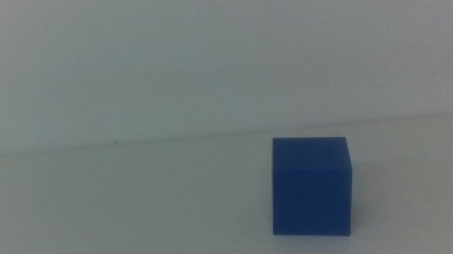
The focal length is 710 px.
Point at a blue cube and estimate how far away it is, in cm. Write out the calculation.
Location: (310, 185)
Endpoints: (311, 138), (311, 235)
Size in pixels = 235 - 138 = 97 px
Real size: about 7.0 cm
Distance = focal length * real size / size in pixels = 710 * 7.0 / 97 = 51.2 cm
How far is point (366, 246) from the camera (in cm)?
47.2
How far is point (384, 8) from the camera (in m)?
0.61
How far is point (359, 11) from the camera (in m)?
0.61
